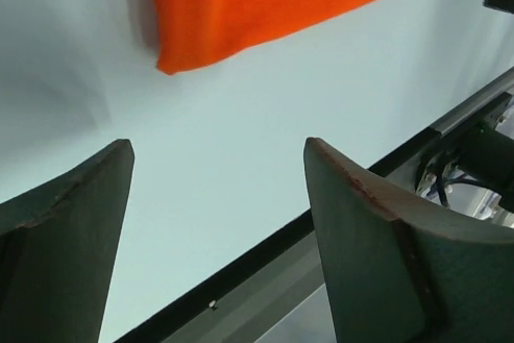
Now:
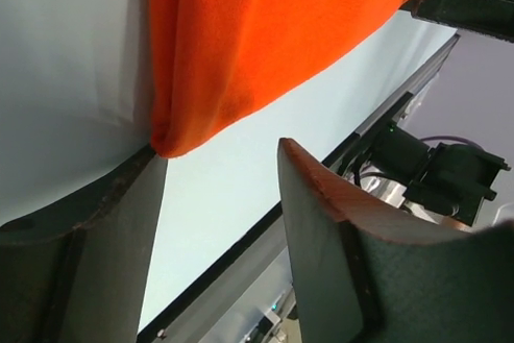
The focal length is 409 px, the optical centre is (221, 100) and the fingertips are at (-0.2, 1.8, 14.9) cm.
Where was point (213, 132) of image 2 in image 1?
[214, 59]
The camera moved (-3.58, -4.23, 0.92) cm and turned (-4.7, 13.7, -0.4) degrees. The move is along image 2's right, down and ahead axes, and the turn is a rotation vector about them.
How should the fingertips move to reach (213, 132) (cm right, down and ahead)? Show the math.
Match in image 1: (214, 59)
Lens distortion: small
With the camera's turn undone = (214, 59) rotated by (4.7, -13.7, 0.4) degrees = (114, 22)
Disparity in y = 22 - 132 = -110 px
Pixels from centre = 22 - 100 = -78 px
Depth = (focal length × move down - pixels from centre × move ahead) / disparity = (409 × (-4.23) - (-78) × 0.92) / (-110) = (-1730.07 - (-71.76)) / (-110) = -1658.31 / (-110) = 15.1 cm
Right of the camera = (x - centre x) × depth / focal length = (213 - 221) × 15.1 / 409 = -0.3 cm
Down from the camera = (y - centre y) × depth / focal length = (132 - 100) × 15.1 / 409 = 1.2 cm
Offset = (right, down, depth) - fingertips = (-0.3, 1.2, 15.1) - (-0.2, 1.8, 14.9) = (-0.1, -0.6, 0.2) cm
Is that point where the fingertips would close? maybe
